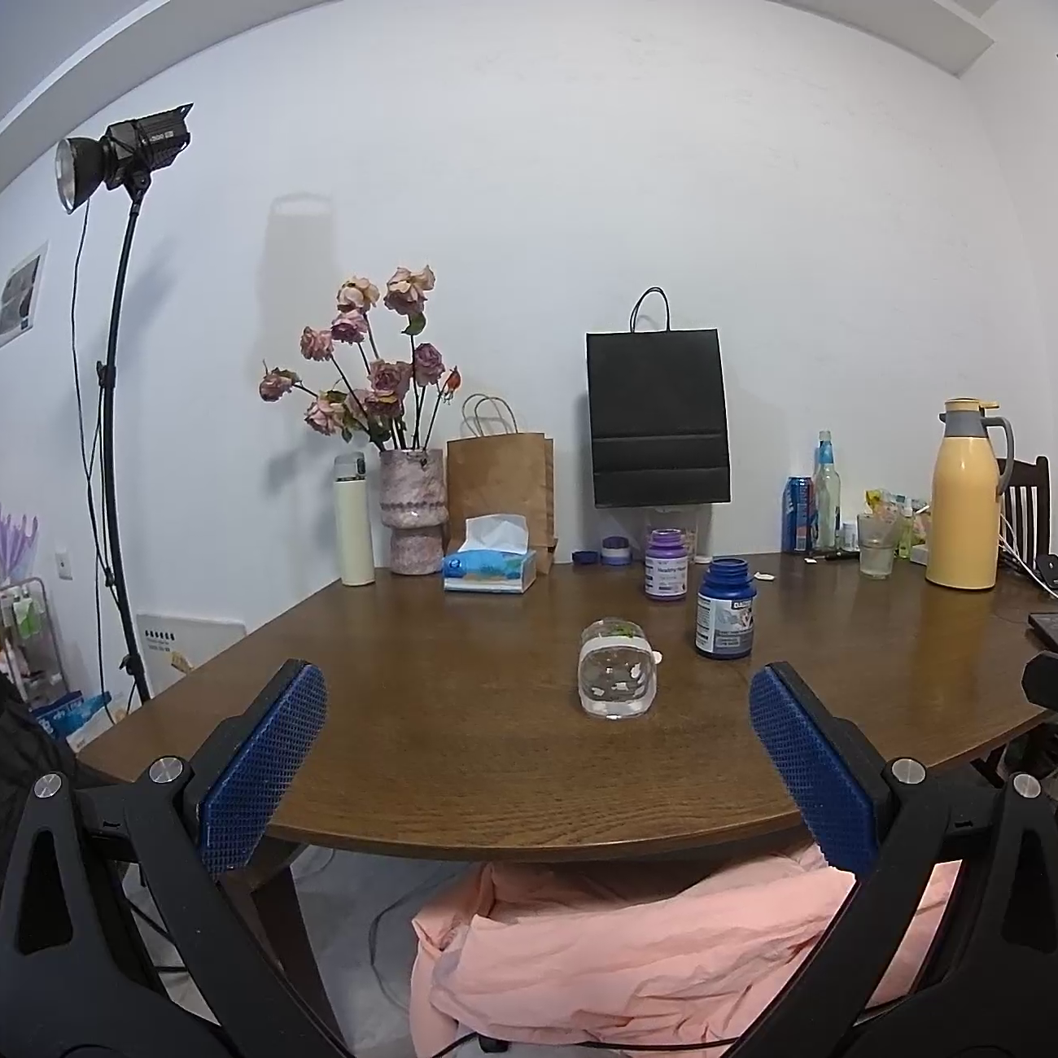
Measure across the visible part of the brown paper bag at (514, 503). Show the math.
Real size ≈ 20.4 cm
Endpoints: (448, 505), (553, 502)
Size in the image = √((553 - 448)² + (505 - 502)²) = 105 px
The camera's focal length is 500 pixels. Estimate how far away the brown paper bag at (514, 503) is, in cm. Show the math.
Distance = focal length · real size / size in the image = 500 · 20.4 / 105 = 97.1 cm
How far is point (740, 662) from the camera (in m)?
0.466
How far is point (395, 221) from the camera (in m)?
0.949
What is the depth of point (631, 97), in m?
0.896
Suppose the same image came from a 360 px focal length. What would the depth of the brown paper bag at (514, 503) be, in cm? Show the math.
Distance = focal length · real size / size in the image = 360 · 20.4 / 105 = 69.9 cm
